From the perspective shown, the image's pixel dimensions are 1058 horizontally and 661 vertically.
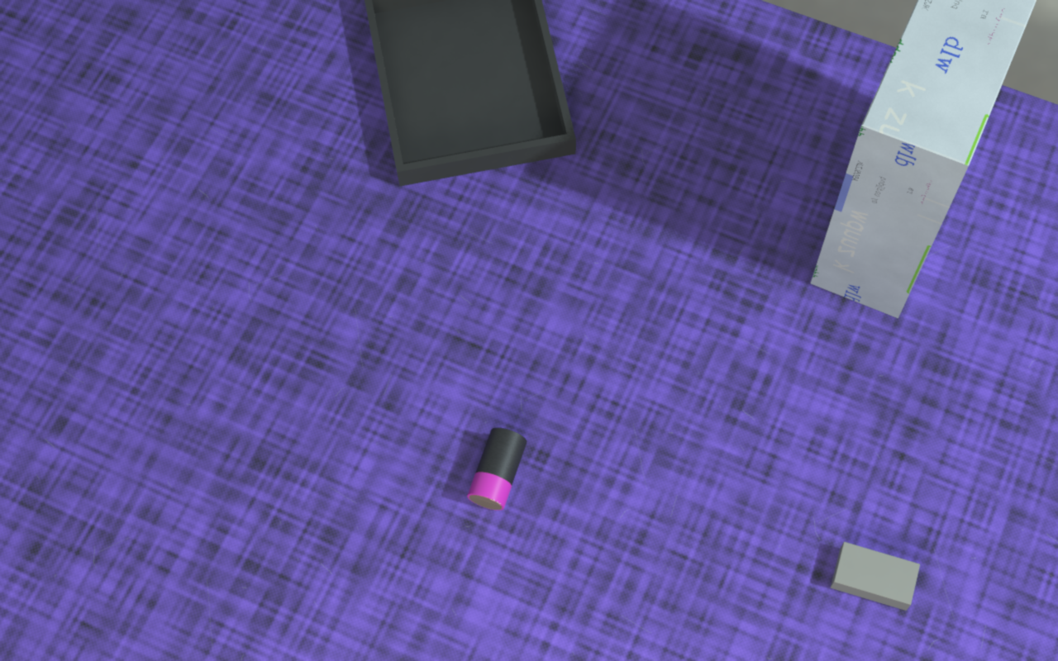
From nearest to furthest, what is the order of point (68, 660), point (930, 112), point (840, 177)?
point (930, 112) → point (68, 660) → point (840, 177)

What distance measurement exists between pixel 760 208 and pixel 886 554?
10.80 inches

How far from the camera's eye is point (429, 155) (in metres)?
1.162

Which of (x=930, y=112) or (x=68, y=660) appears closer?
(x=930, y=112)

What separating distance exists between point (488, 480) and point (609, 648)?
135mm

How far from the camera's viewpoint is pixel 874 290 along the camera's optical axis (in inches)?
42.58

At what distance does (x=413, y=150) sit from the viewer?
1165mm

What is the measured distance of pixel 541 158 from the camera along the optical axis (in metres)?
1.159

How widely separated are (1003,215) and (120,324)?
644 mm

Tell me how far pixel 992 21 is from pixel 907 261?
0.550 feet

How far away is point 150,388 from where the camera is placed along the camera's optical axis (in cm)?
109.4

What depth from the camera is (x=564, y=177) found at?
1156mm

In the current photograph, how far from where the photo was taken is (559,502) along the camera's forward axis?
1.053 meters

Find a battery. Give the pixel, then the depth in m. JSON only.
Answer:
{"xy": [497, 468], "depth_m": 1.036}

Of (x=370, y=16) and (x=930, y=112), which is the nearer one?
(x=930, y=112)

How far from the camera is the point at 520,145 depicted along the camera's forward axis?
114.3 cm

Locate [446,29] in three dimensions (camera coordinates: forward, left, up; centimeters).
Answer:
(120.8, 6.4, 23.4)

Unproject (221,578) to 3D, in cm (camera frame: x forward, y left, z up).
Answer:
(103.7, 20.5, -16.6)
